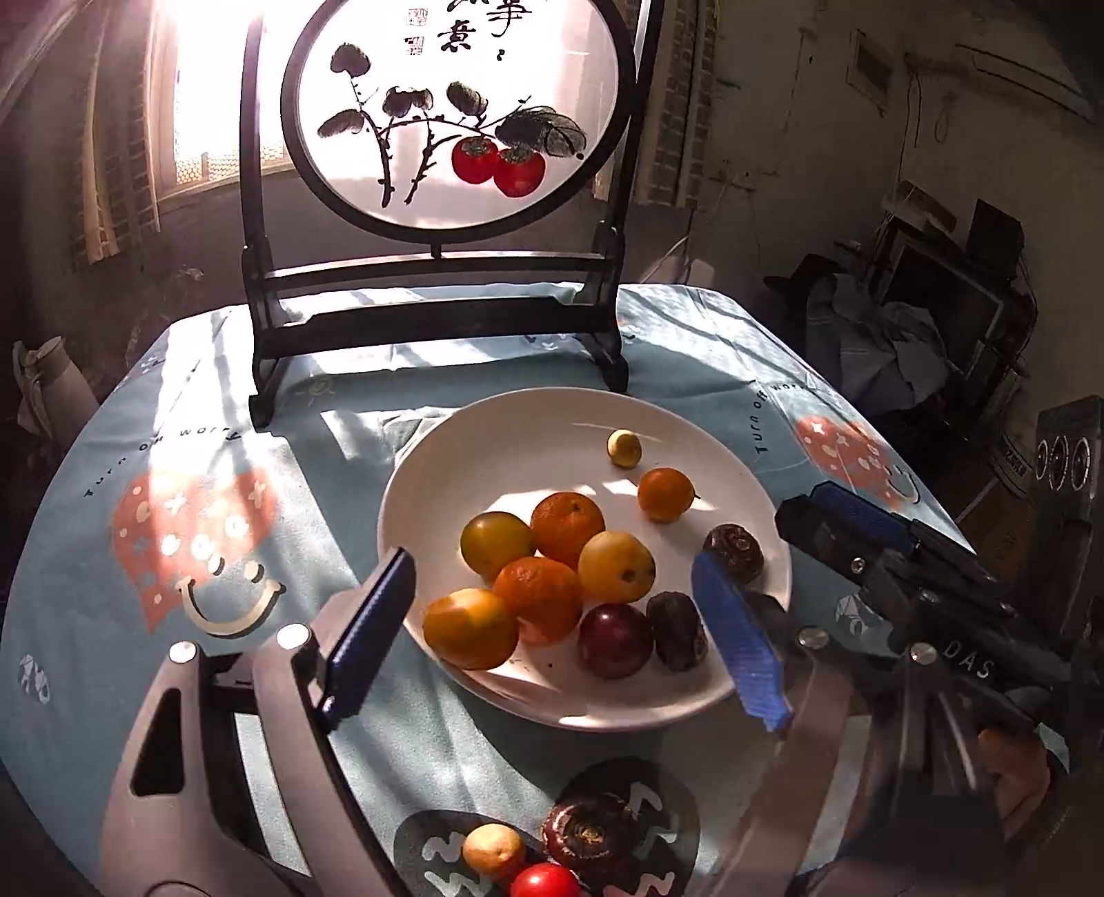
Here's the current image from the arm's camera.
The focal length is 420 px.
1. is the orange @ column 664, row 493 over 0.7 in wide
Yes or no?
yes
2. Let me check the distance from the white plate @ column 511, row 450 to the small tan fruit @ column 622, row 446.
3.2 in
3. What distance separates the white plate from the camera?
12.2 in
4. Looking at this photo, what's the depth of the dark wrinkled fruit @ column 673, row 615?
7.4 in
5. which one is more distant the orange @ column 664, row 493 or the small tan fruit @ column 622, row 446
the small tan fruit
